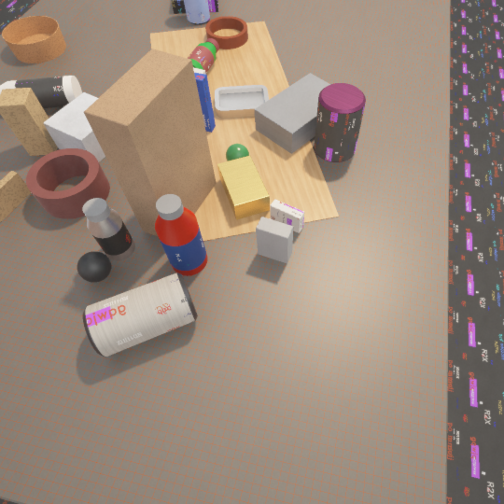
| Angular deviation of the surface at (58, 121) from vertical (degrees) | 90° |
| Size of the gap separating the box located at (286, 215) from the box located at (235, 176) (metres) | 0.011 m |
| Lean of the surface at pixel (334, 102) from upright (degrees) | 89° |
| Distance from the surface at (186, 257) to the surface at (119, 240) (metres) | 0.102 m |
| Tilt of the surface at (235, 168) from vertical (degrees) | 90° |
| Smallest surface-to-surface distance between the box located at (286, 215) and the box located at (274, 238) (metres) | 0.035 m |
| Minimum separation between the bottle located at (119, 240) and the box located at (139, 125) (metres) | 0.020 m |
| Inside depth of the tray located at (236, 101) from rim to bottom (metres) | 0.010 m |
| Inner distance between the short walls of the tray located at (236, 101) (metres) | 0.086 m |
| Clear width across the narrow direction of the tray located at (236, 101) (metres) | 0.055 m |
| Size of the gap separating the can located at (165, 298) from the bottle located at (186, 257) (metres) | 0.019 m |
